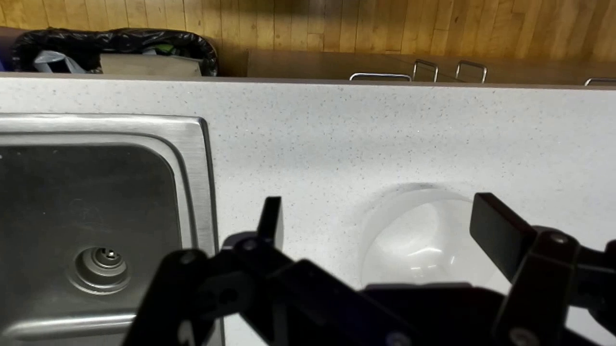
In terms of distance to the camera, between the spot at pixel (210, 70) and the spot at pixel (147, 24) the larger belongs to the spot at pixel (147, 24).
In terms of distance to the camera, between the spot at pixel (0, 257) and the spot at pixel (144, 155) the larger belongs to the spot at pixel (0, 257).
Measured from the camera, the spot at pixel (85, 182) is 21.6 inches away.
